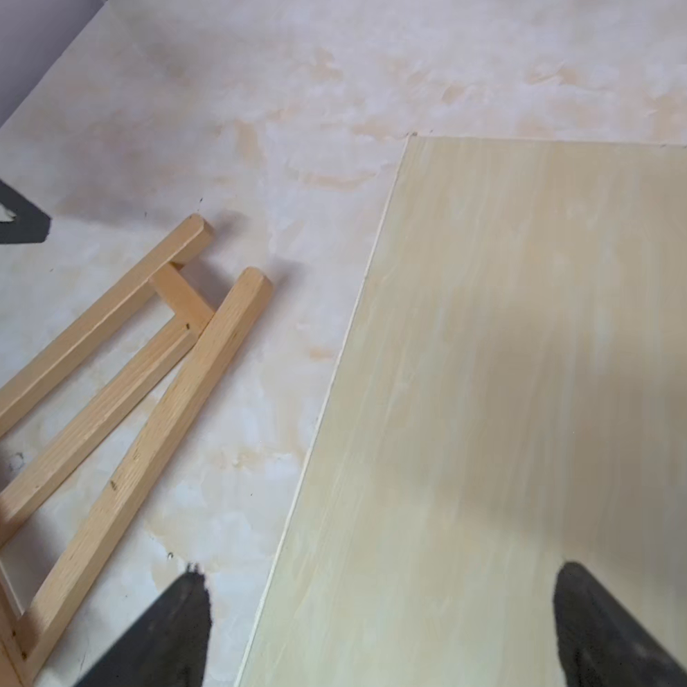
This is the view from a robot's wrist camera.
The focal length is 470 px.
What about the pale board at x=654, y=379, within 44 centimeters of the jaw tips? Yes or no?
Yes
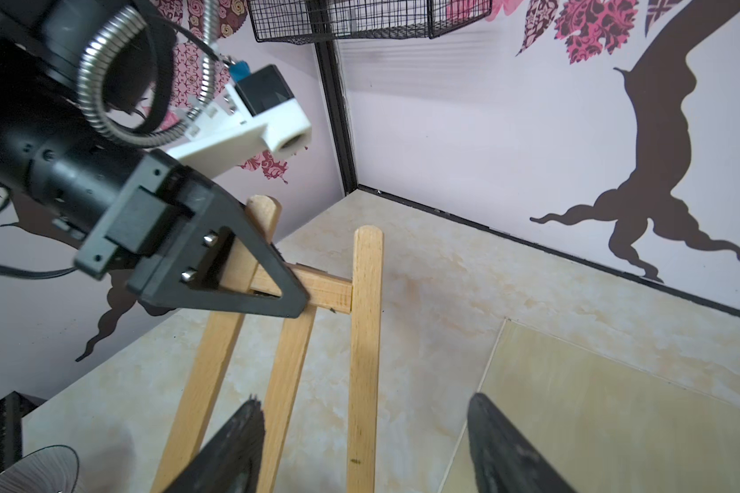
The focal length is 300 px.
What about the pale board at x=655, y=449, within 60 centimeters of the jaw tips? Yes or no?
Yes
